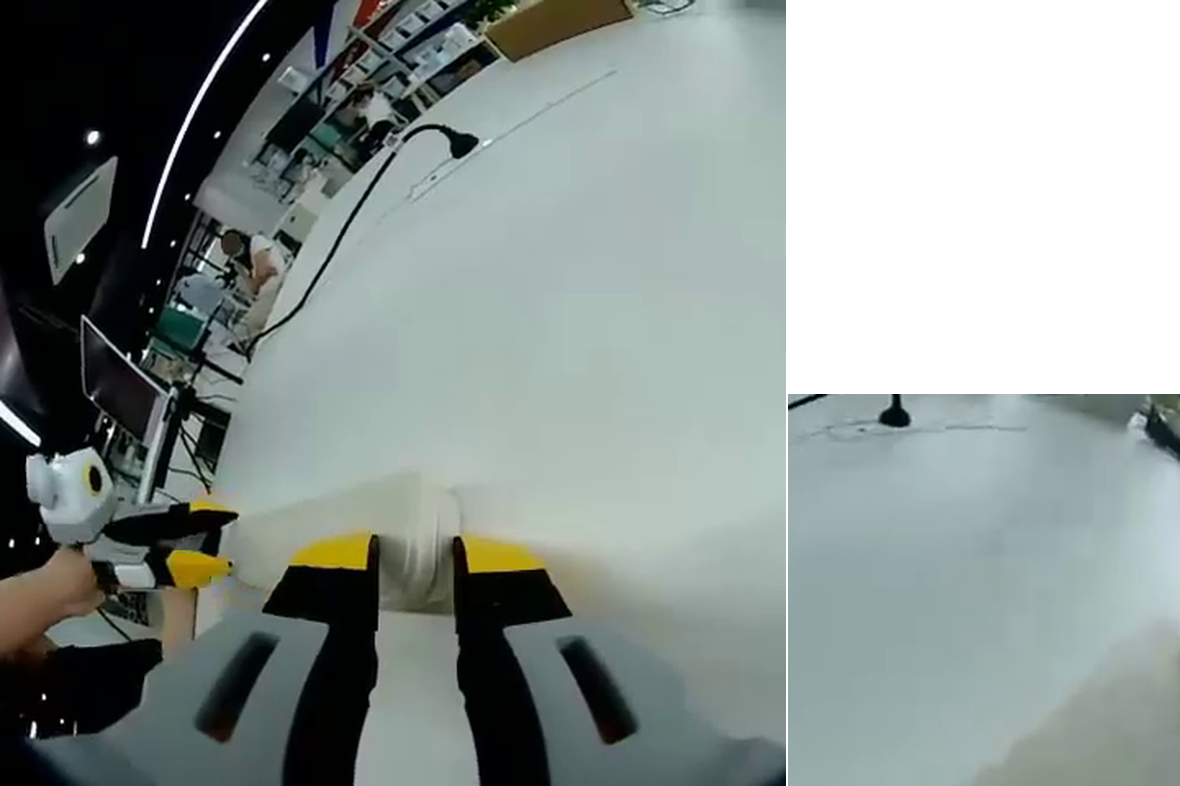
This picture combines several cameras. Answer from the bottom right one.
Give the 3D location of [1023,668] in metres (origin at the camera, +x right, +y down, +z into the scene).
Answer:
(0.022, 0.043, 0.211)

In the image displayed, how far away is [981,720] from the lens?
0.180 m

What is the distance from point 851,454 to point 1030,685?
28.3 centimetres

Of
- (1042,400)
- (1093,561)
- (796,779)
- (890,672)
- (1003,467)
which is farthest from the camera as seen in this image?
(1042,400)

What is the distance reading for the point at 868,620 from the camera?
0.207 meters

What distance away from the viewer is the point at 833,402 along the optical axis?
0.473 m

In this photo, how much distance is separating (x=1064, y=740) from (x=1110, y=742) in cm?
2.6

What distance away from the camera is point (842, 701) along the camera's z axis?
16.7 centimetres

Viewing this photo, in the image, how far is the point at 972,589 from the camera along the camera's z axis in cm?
24.8

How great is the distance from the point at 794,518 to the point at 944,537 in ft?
0.362

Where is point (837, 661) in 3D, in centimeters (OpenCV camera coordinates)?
(-7.3, 3.3, 18.3)

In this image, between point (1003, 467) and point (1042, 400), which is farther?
point (1042, 400)

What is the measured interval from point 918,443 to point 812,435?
0.376ft

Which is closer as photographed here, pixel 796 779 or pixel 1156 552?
pixel 796 779

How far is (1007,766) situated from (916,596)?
113mm

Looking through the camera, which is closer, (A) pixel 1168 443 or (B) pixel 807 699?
(B) pixel 807 699

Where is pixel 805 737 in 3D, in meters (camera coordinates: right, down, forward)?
(-0.078, 0.061, 0.149)

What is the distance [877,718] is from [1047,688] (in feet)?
0.303

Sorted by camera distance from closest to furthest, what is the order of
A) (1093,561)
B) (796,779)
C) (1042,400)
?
(796,779) < (1093,561) < (1042,400)

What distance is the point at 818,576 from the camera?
0.222 meters

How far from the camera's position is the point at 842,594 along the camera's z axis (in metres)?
0.216

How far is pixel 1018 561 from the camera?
0.936ft

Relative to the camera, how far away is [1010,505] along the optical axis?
0.346m
